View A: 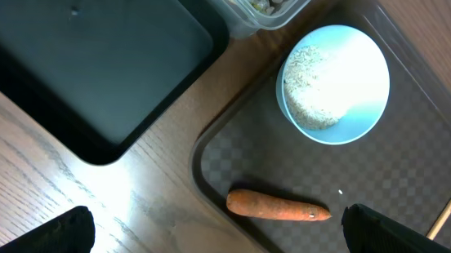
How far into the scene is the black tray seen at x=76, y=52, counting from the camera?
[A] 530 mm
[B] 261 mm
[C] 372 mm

B

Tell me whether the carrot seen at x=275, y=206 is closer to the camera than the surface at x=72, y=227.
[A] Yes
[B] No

B

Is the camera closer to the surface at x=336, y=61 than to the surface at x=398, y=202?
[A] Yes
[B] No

A

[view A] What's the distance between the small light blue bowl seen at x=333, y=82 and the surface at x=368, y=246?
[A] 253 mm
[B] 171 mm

A

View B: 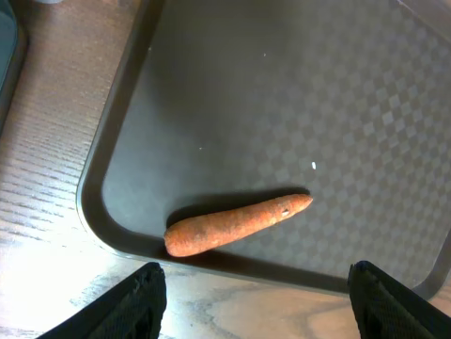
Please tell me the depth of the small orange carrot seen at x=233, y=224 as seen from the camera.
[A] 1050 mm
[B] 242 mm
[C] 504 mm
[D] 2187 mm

B

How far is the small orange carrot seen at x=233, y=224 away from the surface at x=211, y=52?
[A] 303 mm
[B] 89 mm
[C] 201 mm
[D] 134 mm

D

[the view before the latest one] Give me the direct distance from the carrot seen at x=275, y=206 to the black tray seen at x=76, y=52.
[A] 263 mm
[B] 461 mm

A

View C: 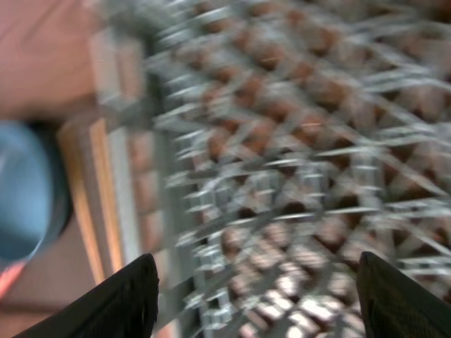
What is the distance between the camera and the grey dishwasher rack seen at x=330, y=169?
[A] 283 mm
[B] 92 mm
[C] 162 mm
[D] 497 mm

A

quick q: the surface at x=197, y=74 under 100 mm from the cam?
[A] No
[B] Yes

A

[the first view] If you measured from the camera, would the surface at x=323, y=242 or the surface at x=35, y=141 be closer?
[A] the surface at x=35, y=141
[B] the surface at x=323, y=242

A

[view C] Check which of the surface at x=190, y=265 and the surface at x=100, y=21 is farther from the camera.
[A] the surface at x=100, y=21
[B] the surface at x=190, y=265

B

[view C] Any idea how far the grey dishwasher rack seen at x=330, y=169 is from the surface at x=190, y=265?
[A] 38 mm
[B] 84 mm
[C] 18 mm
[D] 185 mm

D

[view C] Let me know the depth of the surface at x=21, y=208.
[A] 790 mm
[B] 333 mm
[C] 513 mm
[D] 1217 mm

C

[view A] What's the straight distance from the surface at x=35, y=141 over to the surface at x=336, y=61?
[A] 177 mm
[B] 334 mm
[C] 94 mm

B

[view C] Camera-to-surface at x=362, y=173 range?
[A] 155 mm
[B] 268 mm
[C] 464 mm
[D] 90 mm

B

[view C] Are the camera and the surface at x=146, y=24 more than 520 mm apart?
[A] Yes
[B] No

B

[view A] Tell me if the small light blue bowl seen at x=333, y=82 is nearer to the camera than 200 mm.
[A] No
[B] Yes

A

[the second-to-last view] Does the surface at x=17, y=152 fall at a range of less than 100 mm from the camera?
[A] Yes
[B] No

B

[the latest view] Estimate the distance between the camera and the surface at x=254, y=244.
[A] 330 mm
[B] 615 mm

A

